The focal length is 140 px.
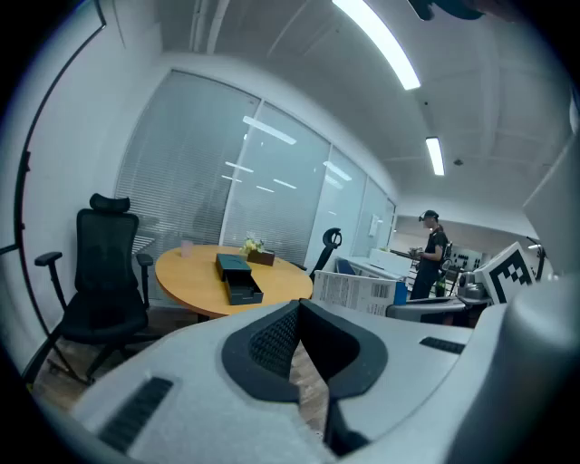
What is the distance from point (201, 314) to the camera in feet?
1.208

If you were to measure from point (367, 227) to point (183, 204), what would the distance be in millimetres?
3001

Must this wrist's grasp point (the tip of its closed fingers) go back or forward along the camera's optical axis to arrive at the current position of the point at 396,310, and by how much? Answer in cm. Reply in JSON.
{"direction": "forward", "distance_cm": 2.9}

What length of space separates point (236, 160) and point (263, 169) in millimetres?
281

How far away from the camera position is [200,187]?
41.83 inches

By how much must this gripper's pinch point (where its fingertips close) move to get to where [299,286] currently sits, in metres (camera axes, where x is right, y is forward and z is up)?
(0.031, 0.660, -0.270)

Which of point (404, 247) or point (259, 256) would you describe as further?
point (404, 247)

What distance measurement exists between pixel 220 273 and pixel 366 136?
317.7cm

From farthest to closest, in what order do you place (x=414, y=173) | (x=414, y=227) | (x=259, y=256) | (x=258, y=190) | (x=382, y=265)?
(x=414, y=227) > (x=414, y=173) > (x=382, y=265) > (x=258, y=190) > (x=259, y=256)

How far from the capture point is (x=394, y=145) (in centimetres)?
222.0

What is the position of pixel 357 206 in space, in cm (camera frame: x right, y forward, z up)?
(116.7, 231.0, 46.5)

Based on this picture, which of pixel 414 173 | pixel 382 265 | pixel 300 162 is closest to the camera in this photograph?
pixel 300 162

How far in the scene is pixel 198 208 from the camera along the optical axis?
3.555 feet

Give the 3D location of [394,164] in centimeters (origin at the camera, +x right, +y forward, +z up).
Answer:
(242.9, 262.5, 161.3)

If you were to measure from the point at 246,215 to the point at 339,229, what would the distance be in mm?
904

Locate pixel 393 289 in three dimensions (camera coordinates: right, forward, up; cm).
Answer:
(14.3, 16.0, -8.2)

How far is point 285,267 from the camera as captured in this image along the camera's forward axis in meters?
1.054

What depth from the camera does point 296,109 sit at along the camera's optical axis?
4.551ft

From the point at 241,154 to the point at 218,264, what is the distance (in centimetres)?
107.1

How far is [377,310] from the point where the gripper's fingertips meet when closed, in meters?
0.142

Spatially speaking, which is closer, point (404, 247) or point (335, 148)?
point (335, 148)

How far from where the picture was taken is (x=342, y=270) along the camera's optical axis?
1.445 meters

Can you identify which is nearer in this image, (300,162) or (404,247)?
(300,162)

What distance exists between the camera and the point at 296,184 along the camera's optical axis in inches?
62.01

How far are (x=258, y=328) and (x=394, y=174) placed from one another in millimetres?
4254

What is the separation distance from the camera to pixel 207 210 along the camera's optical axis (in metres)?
1.130

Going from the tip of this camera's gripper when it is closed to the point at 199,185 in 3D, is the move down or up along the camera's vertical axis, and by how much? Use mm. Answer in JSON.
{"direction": "up", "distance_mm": 473}
